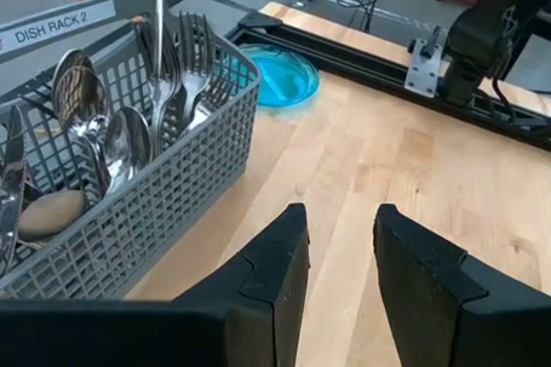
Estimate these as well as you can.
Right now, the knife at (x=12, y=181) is 223 mm from the gripper tips.
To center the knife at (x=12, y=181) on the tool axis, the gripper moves 187 mm left and 39 mm down.
